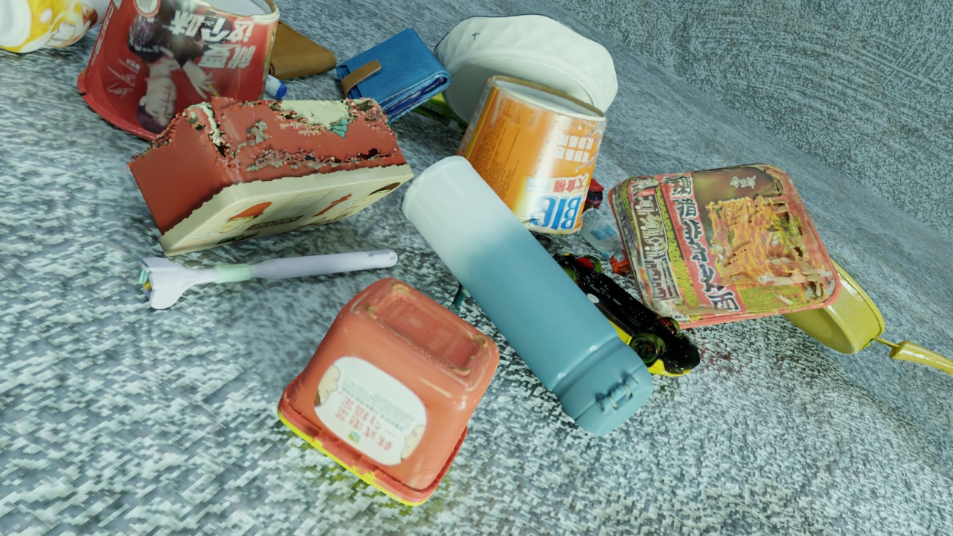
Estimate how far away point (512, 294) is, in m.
0.45
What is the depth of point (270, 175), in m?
0.41
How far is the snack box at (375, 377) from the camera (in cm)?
34.5
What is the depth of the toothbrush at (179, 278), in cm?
43.7
